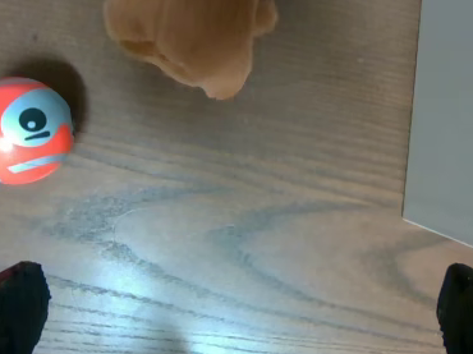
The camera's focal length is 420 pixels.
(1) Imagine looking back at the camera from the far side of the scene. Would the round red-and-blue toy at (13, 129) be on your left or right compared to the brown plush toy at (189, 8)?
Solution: Right.
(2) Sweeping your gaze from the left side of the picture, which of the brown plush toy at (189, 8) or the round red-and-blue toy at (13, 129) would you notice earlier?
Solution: The round red-and-blue toy.
